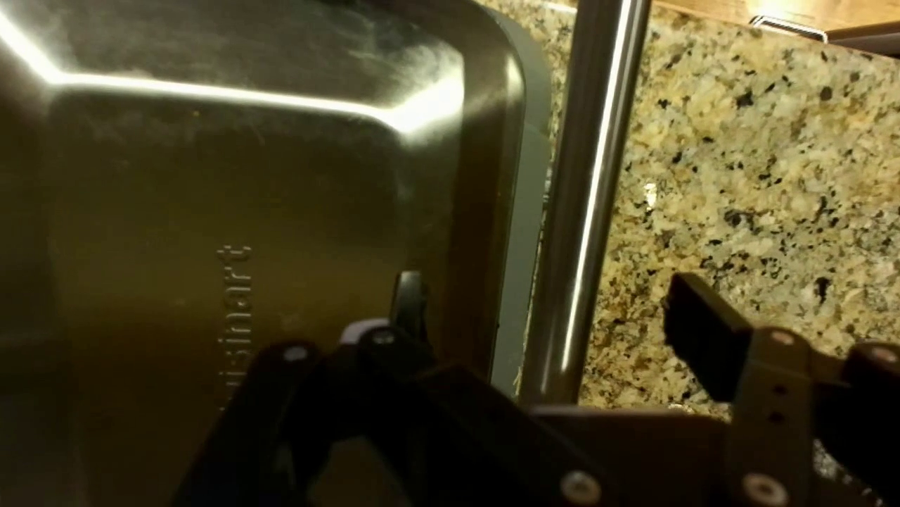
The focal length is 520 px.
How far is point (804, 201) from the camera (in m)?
0.371
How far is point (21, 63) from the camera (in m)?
0.174
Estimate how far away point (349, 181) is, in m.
0.195
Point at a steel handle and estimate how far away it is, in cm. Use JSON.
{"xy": [593, 177], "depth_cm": 14.8}
